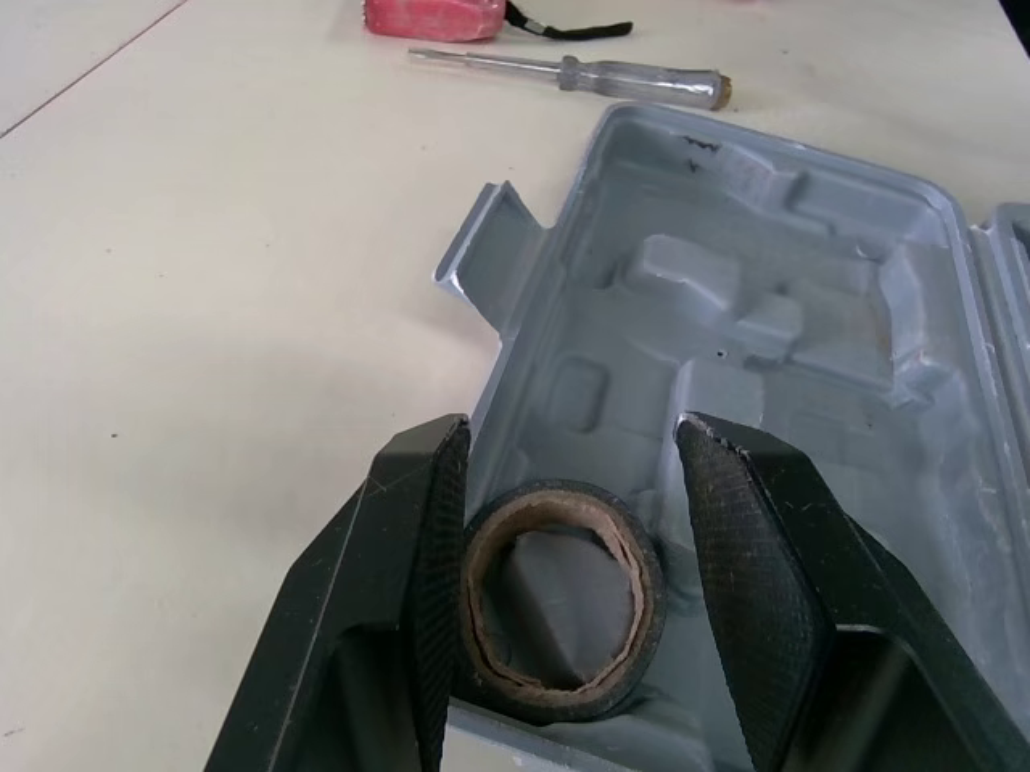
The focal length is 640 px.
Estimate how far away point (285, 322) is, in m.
0.164
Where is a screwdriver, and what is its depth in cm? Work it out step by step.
Position in the image: (702, 89)
Endpoints: (409, 50), (730, 92)
Apparent span = √((730 - 409)² + (92 - 50)²) = 324 px
Real span ≈ 12.9 cm
Depth = focal length · real span / apparent span = 640 · 12.9 / 324 = 25.5 cm
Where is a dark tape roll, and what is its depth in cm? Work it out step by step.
Position in the image: (541, 505)
Endpoints: (557, 720), (568, 481)
Apparent span = √((568 - 557)² + (720 - 481)²) = 239 px
Real span ≈ 4.6 cm
Depth = focal length · real span / apparent span = 640 · 4.6 / 239 = 12.3 cm
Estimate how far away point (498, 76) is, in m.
0.251
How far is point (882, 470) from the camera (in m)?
0.155
